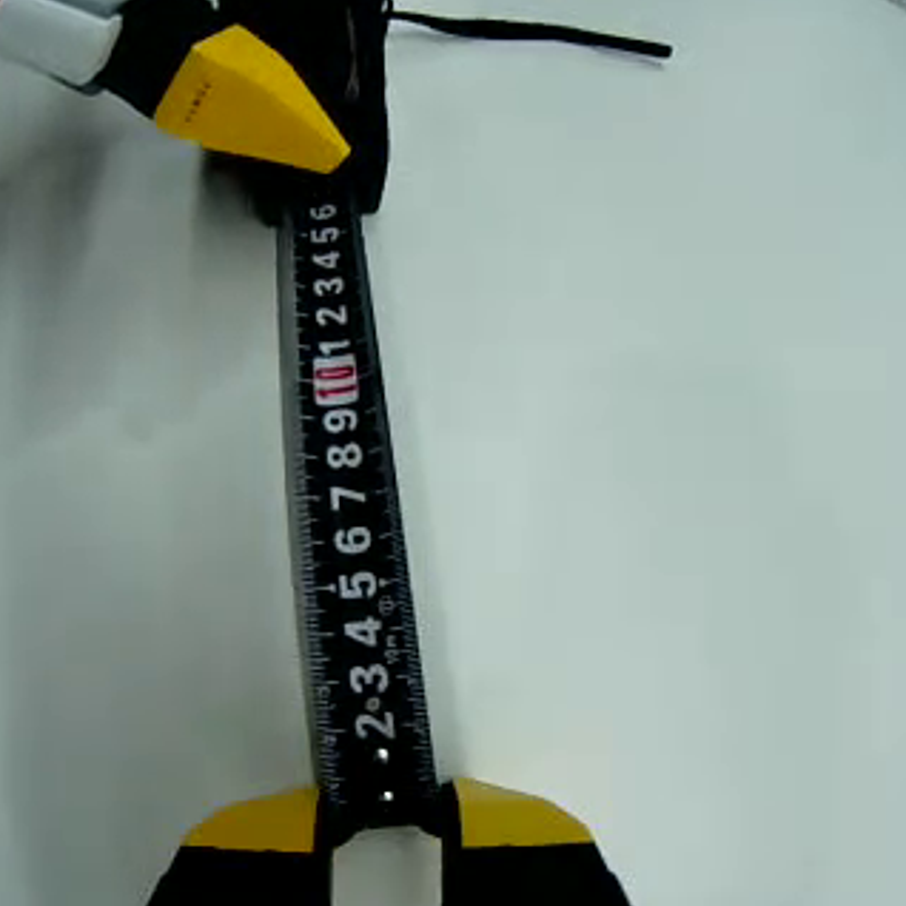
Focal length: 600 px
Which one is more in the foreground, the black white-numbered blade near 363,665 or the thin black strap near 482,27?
the black white-numbered blade
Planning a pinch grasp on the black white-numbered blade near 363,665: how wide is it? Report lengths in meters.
about 0.022 m
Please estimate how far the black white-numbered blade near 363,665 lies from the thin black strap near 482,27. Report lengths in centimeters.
about 26.6 cm
